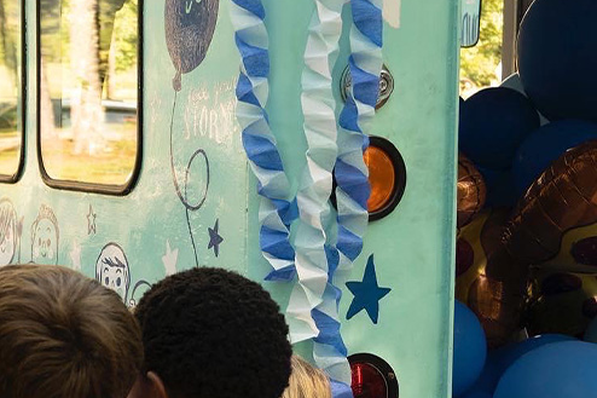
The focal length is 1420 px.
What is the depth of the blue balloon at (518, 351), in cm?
450.4
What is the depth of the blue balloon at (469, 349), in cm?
415.2
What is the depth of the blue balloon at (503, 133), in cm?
511.3
